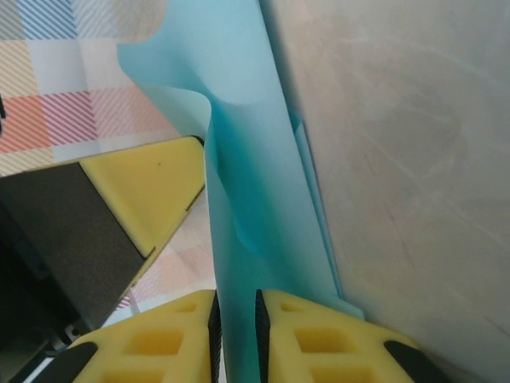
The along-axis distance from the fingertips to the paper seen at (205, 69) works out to four centimetres.
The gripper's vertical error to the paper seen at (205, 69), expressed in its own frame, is six centimetres up.
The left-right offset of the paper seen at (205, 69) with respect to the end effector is one centimetre left.
